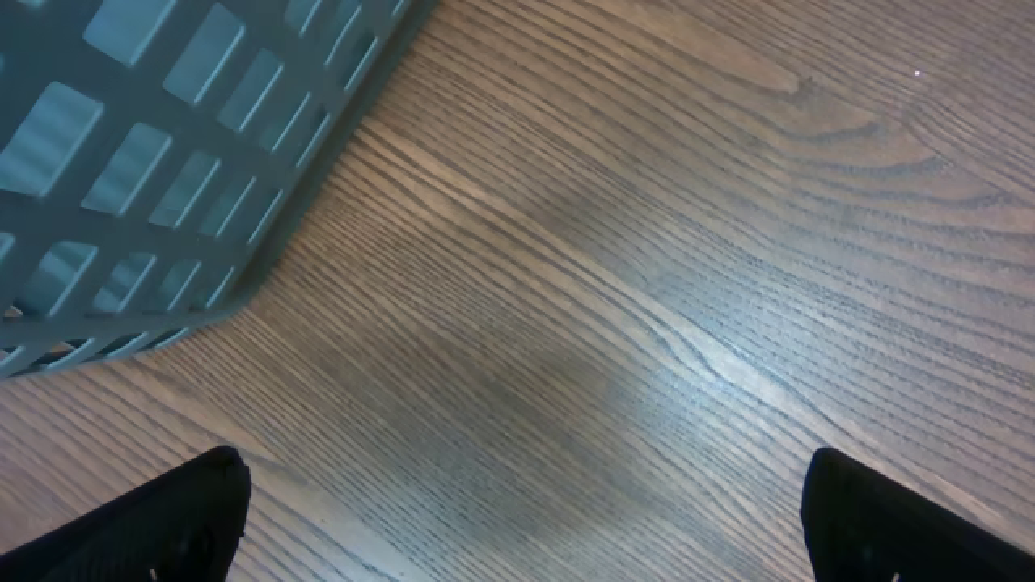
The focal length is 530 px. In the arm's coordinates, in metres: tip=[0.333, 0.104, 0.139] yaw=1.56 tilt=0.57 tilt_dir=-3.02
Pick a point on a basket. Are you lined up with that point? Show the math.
Basket: pixel (185, 104)
Going straight down, the gripper lands at: (545, 400)
Error right in the image ≈ -0.092 m
Error up in the image ≈ 0.088 m
Image right, in the arm's axes = (cos(yaw), sin(yaw)) = (cos(1.56), sin(1.56)) = (0.011, 1.000)
Image up, in the arm's axes = (-sin(yaw), cos(yaw)) = (-1.000, 0.011)
Move = error right × image right + error up × image up = -0.092 × (0.011, 1.000) + 0.088 × (-1.000, 0.011) = (-0.089, -0.091) m
Goal = tip + move = (0.333, 0.104) + (-0.089, -0.091) = (0.244, 0.013) m
Distance to move = √((-0.089)² + (-0.091)²) = 0.127 m
Lined up (within 0.02 m)? 0.127 ≥ 0.02, so no
